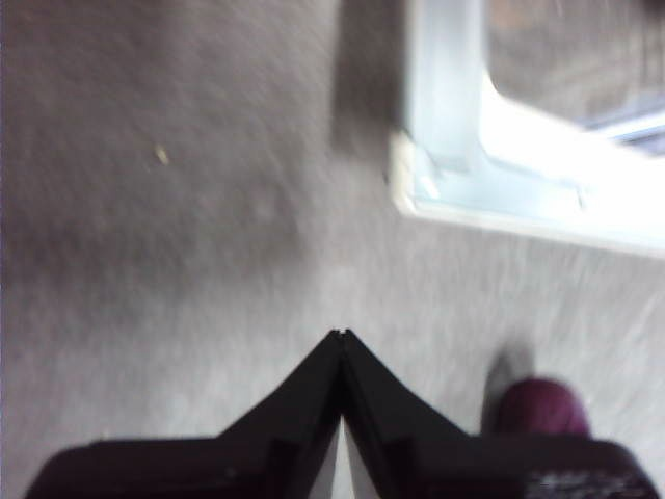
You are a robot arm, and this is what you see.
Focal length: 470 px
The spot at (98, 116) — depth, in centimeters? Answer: roughly 13.4cm
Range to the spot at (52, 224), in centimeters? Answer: roughly 12.9cm
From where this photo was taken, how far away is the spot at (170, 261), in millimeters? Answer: roughly 146mm
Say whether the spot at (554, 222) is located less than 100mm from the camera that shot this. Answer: no
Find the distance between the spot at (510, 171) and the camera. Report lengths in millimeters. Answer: roughly 154mm
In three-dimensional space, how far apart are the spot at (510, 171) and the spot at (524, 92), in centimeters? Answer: roughly 10.5cm
